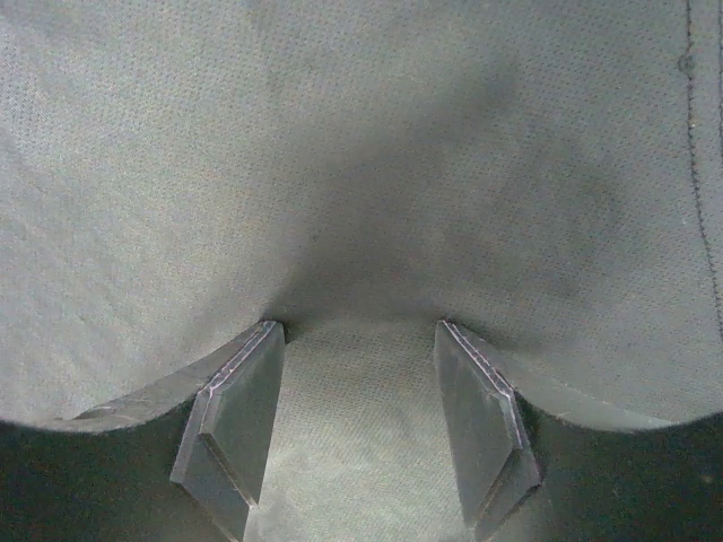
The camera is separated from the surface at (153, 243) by 143 millimeters.
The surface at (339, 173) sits 129 millimeters from the camera.
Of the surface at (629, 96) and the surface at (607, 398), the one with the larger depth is the surface at (607, 398).
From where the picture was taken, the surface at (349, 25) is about 112 millimeters away.
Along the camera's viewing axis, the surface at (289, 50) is 115 millimeters out.
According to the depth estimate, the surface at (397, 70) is 115 millimeters from the camera.
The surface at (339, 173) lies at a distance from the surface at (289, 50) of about 35 millimeters.
